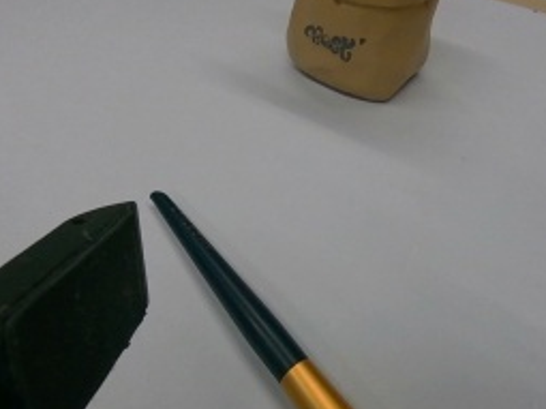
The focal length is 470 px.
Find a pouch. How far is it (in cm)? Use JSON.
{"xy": [362, 13], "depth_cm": 23.3}
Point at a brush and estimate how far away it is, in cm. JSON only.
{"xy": [230, 290], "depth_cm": 17.1}
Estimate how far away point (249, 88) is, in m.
0.274
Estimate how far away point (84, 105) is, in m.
0.256
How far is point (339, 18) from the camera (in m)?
0.240
